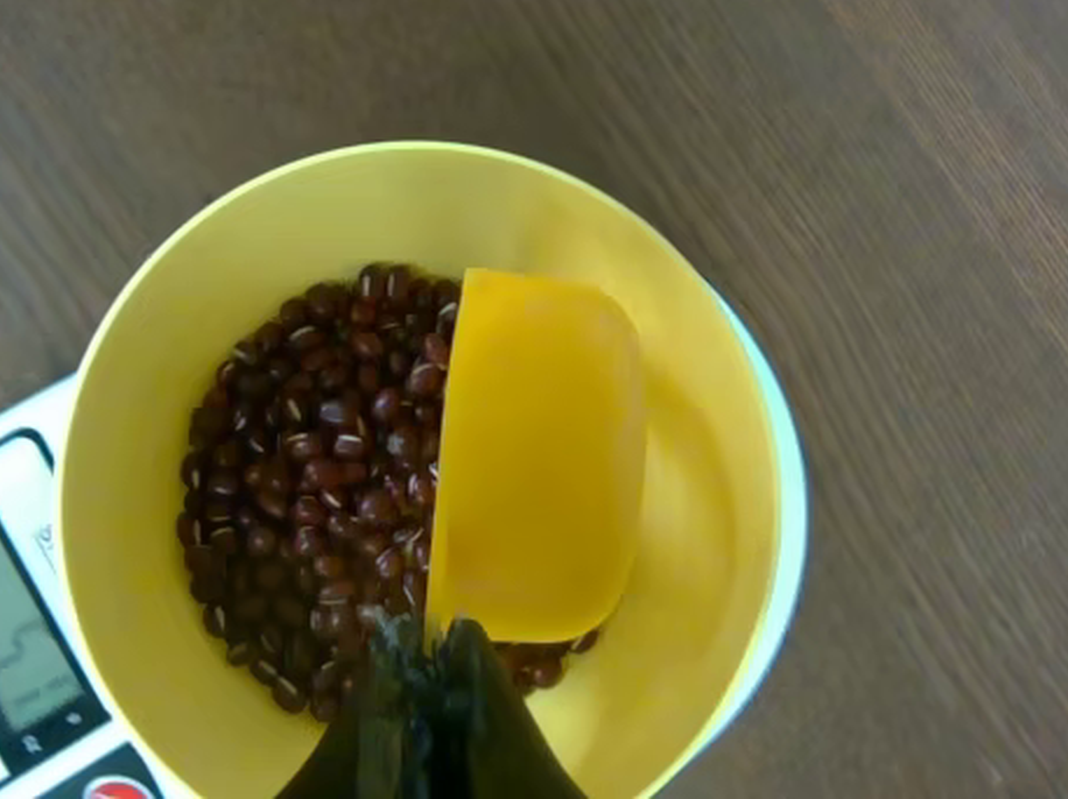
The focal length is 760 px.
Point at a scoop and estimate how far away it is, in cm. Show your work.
Location: (546, 415)
Opposite edges: (526, 642), (557, 278)
Size in the image = sqrt((557 - 526)**2 + (642 - 278)**2) = 365 px
Real size ~ 5.4 cm
Depth = focal length * real size / size in the image = 760 * 5.4 / 365 = 11.2 cm
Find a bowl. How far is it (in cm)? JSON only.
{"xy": [441, 206], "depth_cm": 15.1}
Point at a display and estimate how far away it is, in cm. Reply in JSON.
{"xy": [17, 667], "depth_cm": 16.8}
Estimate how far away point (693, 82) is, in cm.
24.4
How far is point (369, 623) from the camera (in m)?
0.148
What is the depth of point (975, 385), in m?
0.239
